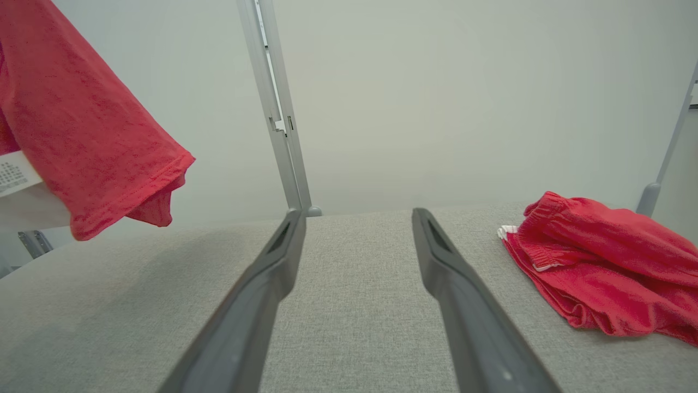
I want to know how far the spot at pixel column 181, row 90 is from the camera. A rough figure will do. 68 cm
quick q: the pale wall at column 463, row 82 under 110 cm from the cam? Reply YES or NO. YES
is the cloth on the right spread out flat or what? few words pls no, loosely folded and bunched up
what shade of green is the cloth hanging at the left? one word red
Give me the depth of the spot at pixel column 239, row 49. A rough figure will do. 63 cm
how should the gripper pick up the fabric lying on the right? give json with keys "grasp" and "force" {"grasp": "pinch a raised fold from above", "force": "gentle but firm enough that it doesn't slip"}
